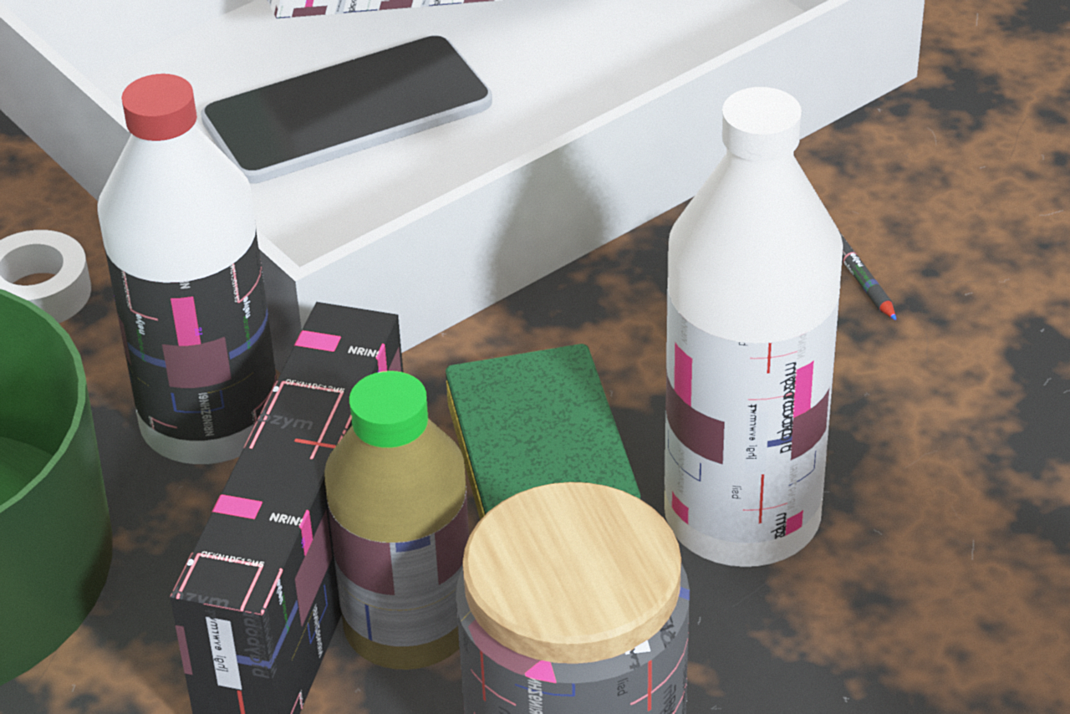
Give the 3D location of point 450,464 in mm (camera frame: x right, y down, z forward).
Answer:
(-34, 43, 953)

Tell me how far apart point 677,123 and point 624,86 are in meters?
0.114

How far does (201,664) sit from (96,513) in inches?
4.21

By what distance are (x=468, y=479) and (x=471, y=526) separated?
0.096 feet

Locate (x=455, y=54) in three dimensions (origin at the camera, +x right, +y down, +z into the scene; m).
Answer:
(-0.044, -0.166, 1.309)

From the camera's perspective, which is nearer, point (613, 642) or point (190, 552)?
point (613, 642)

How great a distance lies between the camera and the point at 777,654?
1.004m

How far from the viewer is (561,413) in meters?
1.080

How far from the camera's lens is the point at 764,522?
102.3cm

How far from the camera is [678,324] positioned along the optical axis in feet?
3.186

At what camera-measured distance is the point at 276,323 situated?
3.662ft

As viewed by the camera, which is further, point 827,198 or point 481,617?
point 827,198

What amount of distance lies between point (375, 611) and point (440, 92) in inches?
15.39

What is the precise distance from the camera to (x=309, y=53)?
4.354ft

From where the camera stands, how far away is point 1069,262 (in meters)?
1.184

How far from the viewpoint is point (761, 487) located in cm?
100.8

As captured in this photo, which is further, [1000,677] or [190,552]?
[190,552]

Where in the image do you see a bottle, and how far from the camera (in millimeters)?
[397,525], 944 millimeters

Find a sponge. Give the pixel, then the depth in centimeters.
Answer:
(535, 425), 107.5 centimeters
